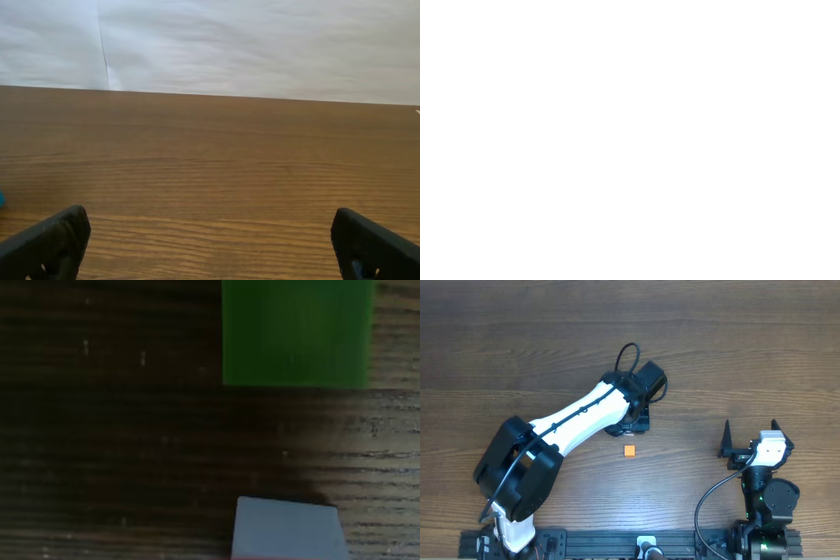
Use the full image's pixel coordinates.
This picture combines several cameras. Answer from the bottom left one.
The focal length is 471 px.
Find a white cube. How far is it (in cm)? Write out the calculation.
Location: (291, 537)
Endpoints: (233, 540), (349, 557)
Size in the image = √((349 − 233)² + (557 − 540)²) = 117 px
Actual size ≈ 2.5 cm
Depth = focal length × actual size ÷ size in the image = 471 × 2.5 ÷ 117 = 10.1 cm
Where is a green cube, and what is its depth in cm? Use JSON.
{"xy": [297, 303], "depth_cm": 7.7}
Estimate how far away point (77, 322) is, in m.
0.10
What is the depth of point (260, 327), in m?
0.08
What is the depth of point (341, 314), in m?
0.08
